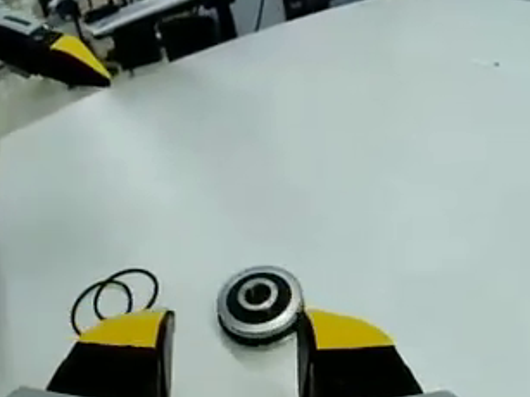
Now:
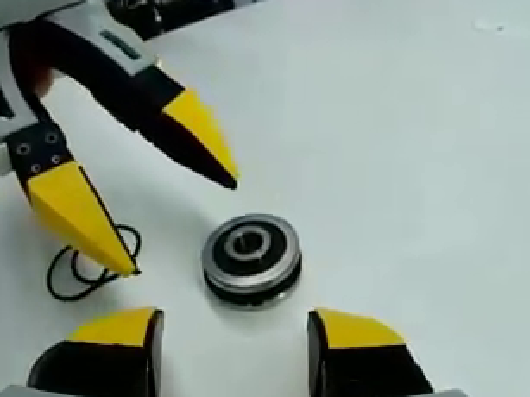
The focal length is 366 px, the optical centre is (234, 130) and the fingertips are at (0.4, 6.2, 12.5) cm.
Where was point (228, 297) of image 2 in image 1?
[240, 340]
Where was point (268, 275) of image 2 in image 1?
[275, 323]
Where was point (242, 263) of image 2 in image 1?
[253, 312]
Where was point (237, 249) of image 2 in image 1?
[248, 299]
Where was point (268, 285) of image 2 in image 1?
[275, 331]
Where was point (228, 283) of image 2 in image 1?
[240, 330]
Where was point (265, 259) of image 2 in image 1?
[272, 309]
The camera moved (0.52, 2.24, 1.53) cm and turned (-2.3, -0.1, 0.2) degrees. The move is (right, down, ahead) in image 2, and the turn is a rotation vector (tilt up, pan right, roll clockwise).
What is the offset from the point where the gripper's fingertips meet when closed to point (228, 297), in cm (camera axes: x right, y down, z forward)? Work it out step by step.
Match in image 1: (240, 340)
Lens distortion: too large to triangulate
Estimated depth ≈ 13.8 cm
Right of the camera ≈ -0.3 cm
Down from the camera ≈ 6.8 cm
Offset = (right, down, depth) - fingertips = (-0.3, 6.8, 13.8) - (0.4, 6.2, 12.5) = (-0.7, 0.6, 1.3) cm
Between the fingers? maybe
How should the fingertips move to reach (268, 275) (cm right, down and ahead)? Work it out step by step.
Match in image 1: (275, 323)
Lens distortion: too large to triangulate
Estimated depth ≈ 13.2 cm
Right of the camera ≈ 1.3 cm
Down from the camera ≈ 5.6 cm
Offset = (right, down, depth) - fingertips = (1.3, 5.6, 13.2) - (0.4, 6.2, 12.5) = (0.9, -0.6, 0.7) cm
Between the fingers? maybe
